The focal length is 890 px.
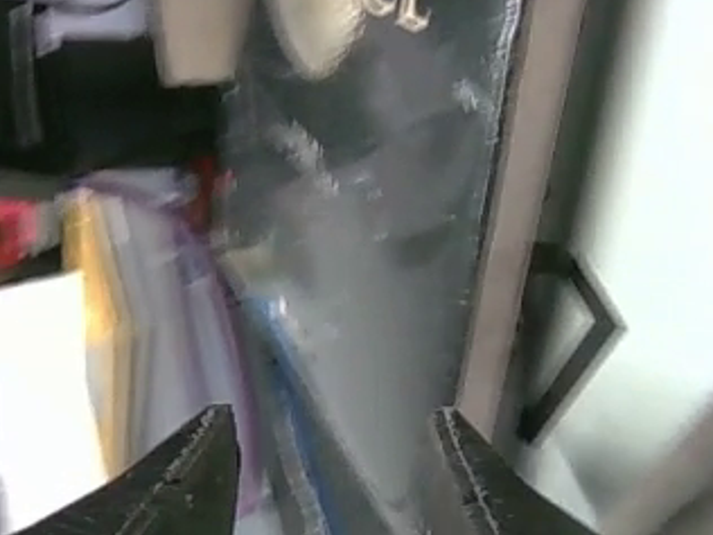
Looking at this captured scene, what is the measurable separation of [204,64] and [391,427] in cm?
12.7

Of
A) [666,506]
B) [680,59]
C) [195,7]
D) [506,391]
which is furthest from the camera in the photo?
[195,7]

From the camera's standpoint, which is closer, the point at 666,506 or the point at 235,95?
the point at 666,506

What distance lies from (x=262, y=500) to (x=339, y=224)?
0.768ft

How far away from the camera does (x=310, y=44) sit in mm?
191

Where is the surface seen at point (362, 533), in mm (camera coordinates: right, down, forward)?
(2, 89, 290)

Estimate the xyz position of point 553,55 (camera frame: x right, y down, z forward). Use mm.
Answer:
(29, -31, 131)

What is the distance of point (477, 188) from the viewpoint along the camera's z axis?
14.1 centimetres

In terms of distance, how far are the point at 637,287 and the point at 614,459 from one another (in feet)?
0.096

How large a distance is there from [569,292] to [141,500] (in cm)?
8.2

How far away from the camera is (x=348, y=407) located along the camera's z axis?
0.201 meters

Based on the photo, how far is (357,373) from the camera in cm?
19.4

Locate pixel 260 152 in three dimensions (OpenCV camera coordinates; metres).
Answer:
(-0.025, -0.029, 0.231)

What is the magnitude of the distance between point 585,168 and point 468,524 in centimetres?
7.2

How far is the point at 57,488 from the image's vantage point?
2.382 metres

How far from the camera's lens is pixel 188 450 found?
0.386 feet

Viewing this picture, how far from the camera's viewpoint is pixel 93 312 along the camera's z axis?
2.228 ft

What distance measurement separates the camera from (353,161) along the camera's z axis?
0.178 m

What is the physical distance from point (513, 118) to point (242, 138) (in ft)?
0.410

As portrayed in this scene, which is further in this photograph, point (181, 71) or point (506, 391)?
point (181, 71)

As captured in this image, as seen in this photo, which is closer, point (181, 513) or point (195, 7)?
point (181, 513)

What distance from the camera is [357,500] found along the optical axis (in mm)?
292

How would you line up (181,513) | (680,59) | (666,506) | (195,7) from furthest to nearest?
(195,7)
(666,506)
(680,59)
(181,513)
